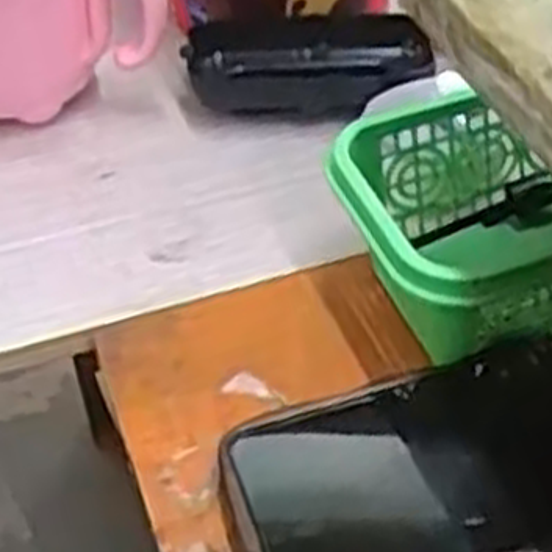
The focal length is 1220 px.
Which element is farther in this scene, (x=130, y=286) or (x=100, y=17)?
(x=100, y=17)

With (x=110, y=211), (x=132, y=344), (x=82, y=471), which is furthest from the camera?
(x=82, y=471)

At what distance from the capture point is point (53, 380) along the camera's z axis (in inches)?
53.51

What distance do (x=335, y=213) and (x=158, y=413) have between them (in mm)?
113

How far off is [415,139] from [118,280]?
123 mm

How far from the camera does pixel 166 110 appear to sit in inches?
21.13

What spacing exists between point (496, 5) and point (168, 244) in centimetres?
18.6

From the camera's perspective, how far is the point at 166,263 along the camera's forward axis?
0.465 metres

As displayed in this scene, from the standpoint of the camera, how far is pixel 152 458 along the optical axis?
1.296 feet

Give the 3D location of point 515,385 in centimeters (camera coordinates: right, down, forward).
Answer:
(8.1, 3.7, 41.1)

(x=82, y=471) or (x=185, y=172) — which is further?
(x=82, y=471)

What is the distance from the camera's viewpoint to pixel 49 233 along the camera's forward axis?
48.4 centimetres

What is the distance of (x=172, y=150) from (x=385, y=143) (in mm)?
123

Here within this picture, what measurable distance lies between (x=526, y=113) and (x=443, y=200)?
5.79 inches

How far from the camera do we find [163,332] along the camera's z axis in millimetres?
437

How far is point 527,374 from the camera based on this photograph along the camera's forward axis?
0.411 m

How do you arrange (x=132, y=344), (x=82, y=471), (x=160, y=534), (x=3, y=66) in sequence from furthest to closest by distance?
(x=82, y=471), (x=3, y=66), (x=132, y=344), (x=160, y=534)

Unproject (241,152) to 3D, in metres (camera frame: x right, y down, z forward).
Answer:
(-0.015, -0.052, 0.513)

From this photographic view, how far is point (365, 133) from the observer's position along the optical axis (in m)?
0.425

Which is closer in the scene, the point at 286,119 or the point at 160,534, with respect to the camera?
the point at 160,534

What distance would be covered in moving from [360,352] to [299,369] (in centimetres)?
2.3

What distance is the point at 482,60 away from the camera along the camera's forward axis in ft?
1.087

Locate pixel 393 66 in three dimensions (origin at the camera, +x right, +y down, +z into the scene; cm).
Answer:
(5.2, -9.2, 53.0)
